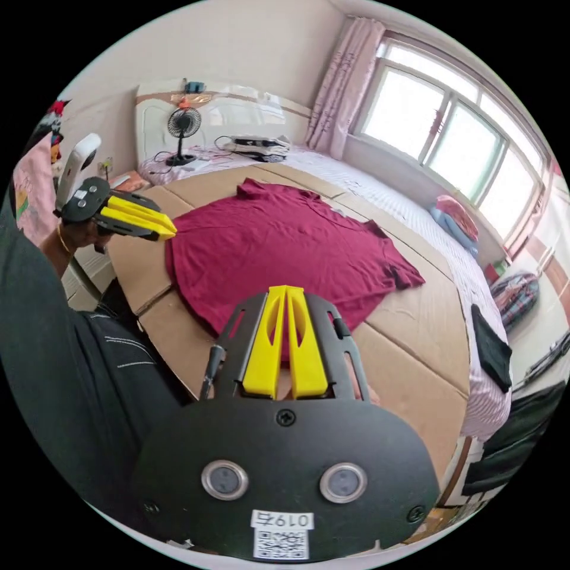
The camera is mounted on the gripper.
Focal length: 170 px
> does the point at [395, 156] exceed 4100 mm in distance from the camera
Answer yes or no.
no
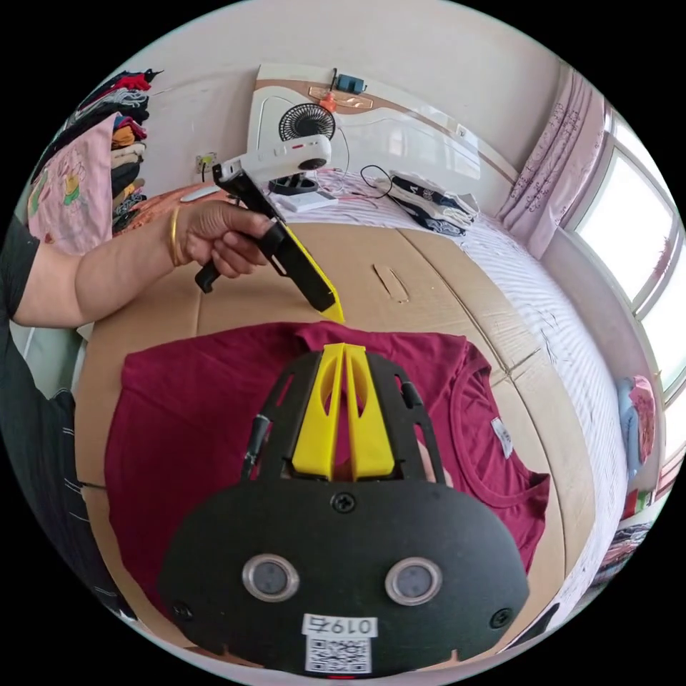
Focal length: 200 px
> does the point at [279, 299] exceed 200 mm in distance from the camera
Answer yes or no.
yes
